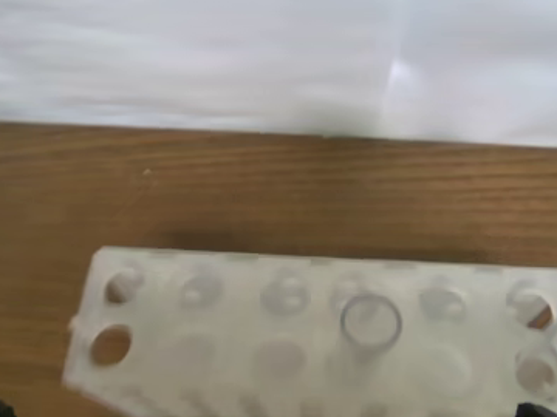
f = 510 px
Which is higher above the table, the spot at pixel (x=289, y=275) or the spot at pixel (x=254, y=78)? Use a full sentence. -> Of the spot at pixel (x=289, y=275) and the spot at pixel (x=254, y=78), the spot at pixel (x=289, y=275) is higher.
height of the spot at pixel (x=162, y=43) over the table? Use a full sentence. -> Measured up from the table, the spot at pixel (x=162, y=43) is at 2.7 in.
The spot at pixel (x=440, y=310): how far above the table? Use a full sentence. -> Measured up from the table, the spot at pixel (x=440, y=310) is at 3.4 in.
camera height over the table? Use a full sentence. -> The lens's height over the table is 10.4 in.
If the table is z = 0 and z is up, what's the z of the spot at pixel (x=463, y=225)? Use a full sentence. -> Relative to the table, the height of the spot at pixel (x=463, y=225) is 0.0 in.
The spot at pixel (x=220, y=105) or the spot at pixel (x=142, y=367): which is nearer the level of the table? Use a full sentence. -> Of the spot at pixel (x=220, y=105) and the spot at pixel (x=142, y=367), the spot at pixel (x=220, y=105) is lower.
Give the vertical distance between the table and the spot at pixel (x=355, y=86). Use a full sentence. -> Relative to the table, the height of the spot at pixel (x=355, y=86) is 1.7 in.
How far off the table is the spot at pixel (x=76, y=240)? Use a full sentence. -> Measured up from the table, the spot at pixel (x=76, y=240) is at 0.0 in.
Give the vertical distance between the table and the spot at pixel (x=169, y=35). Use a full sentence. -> The spot at pixel (x=169, y=35) is 2.9 in above the table.
